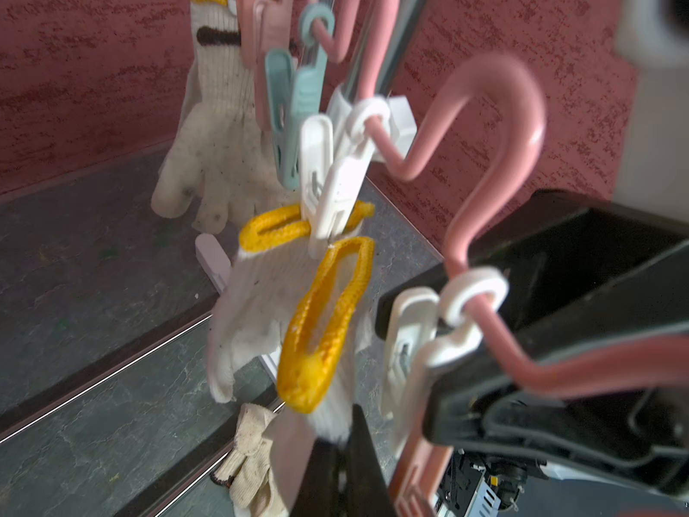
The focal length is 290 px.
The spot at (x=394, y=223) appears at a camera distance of 0.68 m.
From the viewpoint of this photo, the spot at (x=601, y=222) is 0.10 m away.
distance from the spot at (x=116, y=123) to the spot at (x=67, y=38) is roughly 0.14 m
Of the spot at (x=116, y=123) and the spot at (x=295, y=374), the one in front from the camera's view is the spot at (x=295, y=374).
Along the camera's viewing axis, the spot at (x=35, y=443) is 0.34 m out.
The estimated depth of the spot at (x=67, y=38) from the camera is 0.37 m.
